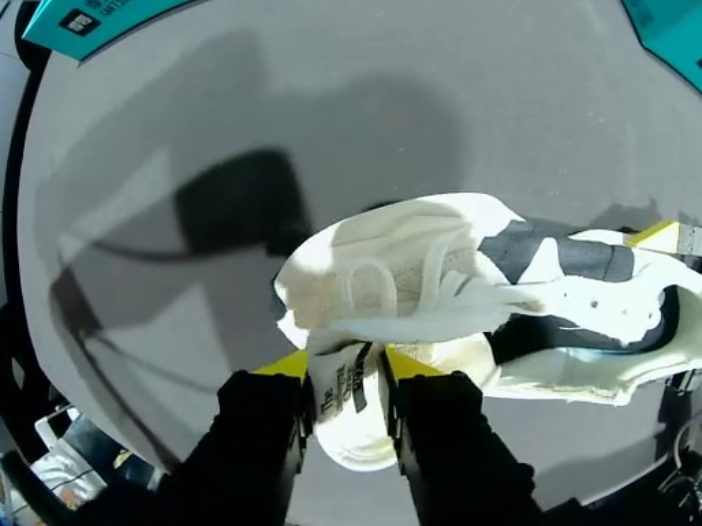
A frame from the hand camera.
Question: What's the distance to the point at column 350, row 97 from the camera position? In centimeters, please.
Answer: Approx. 17.7 centimeters

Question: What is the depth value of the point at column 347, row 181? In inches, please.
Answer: Approx. 7.3 inches

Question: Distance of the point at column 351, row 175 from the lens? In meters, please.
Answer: Approx. 0.185 meters

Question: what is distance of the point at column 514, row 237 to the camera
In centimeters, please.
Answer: Approx. 17.1 centimeters

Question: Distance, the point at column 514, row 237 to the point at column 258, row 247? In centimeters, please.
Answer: Approx. 17.8 centimeters

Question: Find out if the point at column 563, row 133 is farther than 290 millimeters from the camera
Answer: No

